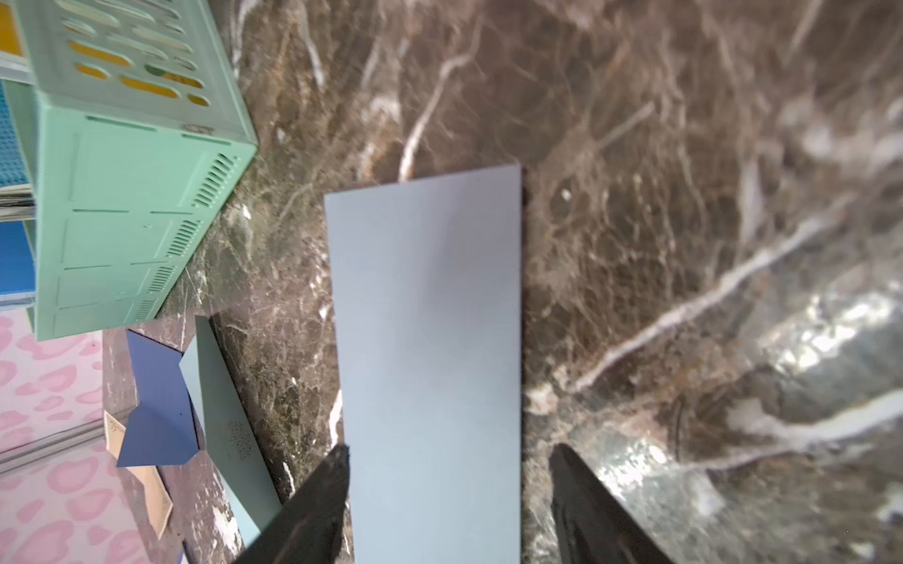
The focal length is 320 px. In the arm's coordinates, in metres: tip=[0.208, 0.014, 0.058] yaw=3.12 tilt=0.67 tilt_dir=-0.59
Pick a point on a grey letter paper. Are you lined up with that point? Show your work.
Grey letter paper: at (430, 342)
Going straight down, the gripper lands at: (510, 400)
Gap right in the image ≈ -0.040 m
Gap up in the image ≈ 0.017 m
Image right, in the arm's axes = (cos(yaw), sin(yaw)) = (cos(3.12), sin(3.12)) = (-1.000, 0.022)
Image up, in the arm's axes = (-sin(yaw), cos(yaw)) = (-0.022, -1.000)
Move = gap right · image right + gap up · image up = -0.040 · (-1.000, 0.022) + 0.017 · (-0.022, -1.000) = (0.040, -0.018) m
Goal = tip + move = (0.208, 0.014) + (0.040, -0.018) = (0.248, -0.004) m
Length of the move = √(0.040² + (-0.018)²) = 0.044 m
Lined up (within 0.02 m)? 0.044 ≥ 0.02, so no
